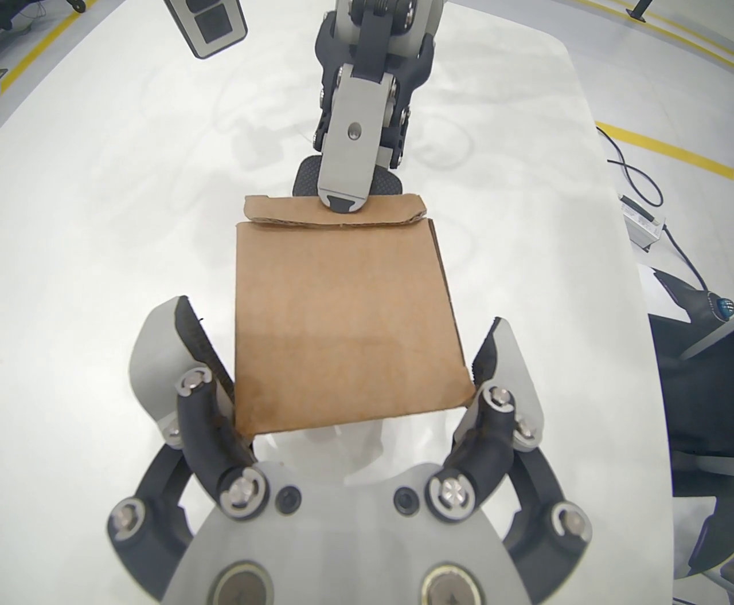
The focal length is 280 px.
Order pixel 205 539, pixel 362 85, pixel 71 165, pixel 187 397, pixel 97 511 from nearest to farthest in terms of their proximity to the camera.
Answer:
pixel 205 539
pixel 187 397
pixel 362 85
pixel 97 511
pixel 71 165

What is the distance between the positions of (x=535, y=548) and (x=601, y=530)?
17.1 cm

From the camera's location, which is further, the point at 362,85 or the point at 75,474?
the point at 75,474

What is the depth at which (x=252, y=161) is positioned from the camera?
223 millimetres

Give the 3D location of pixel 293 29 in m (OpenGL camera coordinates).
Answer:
(-0.065, 0.317, -0.293)

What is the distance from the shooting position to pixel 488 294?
0.668 feet

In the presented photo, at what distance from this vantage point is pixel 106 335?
0.17 m

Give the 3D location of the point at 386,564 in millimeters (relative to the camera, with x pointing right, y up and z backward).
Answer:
(7, -47, -48)

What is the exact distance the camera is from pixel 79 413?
0.485 feet

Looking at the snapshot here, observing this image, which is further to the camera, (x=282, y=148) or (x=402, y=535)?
(x=282, y=148)

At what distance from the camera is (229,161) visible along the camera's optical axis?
0.724ft

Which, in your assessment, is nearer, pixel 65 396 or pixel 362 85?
pixel 362 85

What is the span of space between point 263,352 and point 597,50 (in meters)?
2.64

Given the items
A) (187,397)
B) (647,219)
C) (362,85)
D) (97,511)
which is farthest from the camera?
(647,219)

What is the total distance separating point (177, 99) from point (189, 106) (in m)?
0.02

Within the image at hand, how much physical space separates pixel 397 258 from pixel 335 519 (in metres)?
0.09

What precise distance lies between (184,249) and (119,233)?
5.0 cm

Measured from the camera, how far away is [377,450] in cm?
15.9

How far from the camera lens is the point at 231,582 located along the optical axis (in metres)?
0.04

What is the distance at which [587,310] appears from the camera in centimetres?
20.7

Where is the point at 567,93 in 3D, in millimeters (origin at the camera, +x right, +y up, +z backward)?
(267, 264, -312)

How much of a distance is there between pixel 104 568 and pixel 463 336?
245 millimetres

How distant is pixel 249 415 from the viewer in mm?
86
